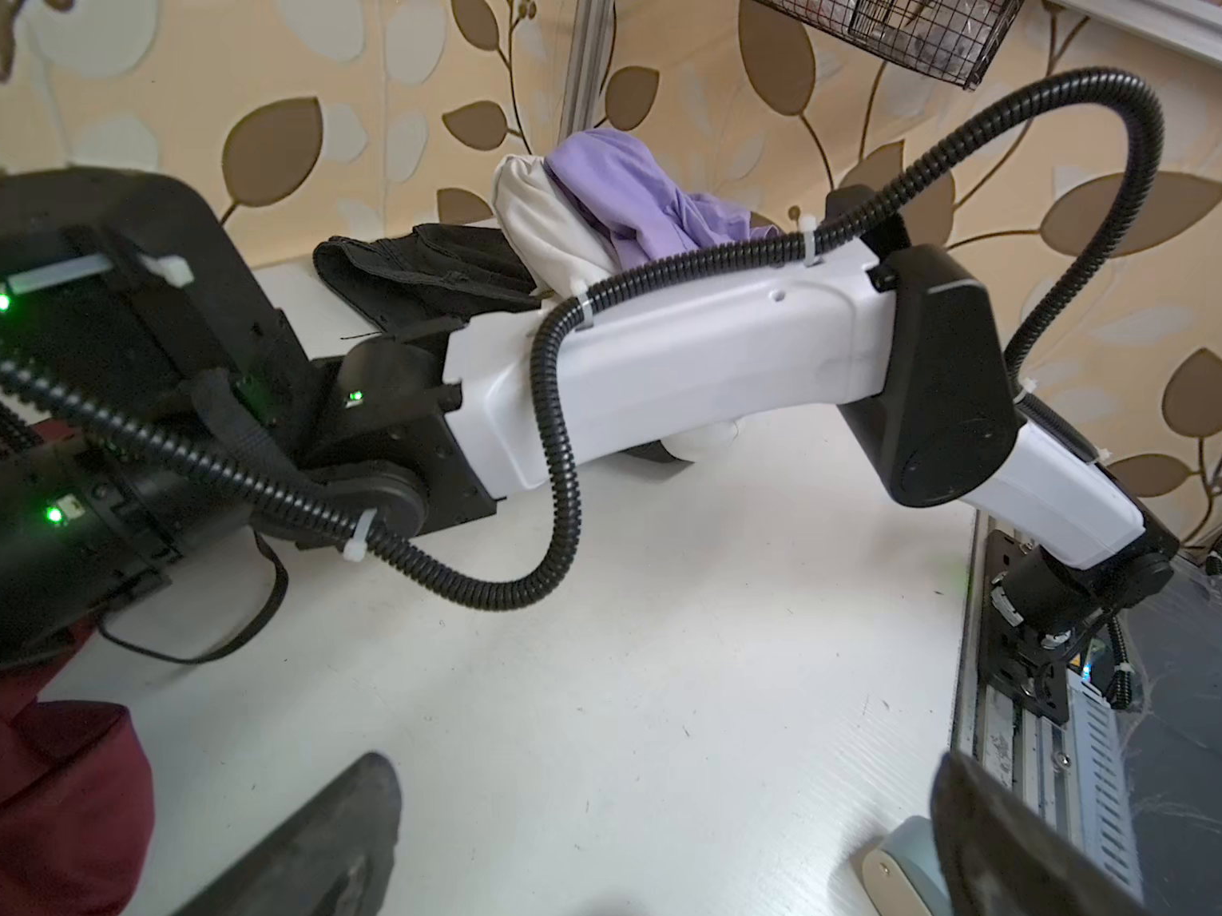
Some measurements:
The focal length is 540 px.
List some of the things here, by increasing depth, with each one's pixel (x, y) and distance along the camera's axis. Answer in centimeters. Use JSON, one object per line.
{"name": "purple cloth", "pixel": [624, 194], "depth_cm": 41.4}
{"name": "white cloth", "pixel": [547, 233], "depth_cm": 42.2}

